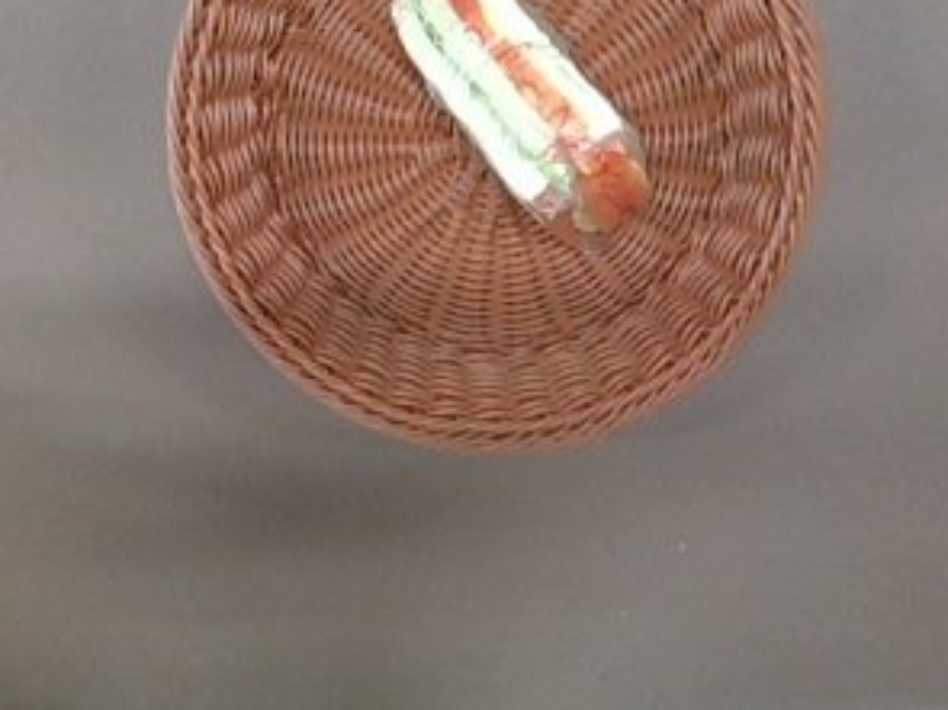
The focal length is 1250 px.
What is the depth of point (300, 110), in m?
0.599
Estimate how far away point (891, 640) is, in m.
0.680
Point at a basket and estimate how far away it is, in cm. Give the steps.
Location: (361, 239)
Opposite edges: (168, 117), (817, 117)
Apparent size = 817 - 168 = 649 px
Physical size: about 28.9 cm
Depth = focal length * physical size / apparent size = 1250 * 28.9 / 649 = 55.7 cm
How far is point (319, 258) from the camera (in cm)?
61.6
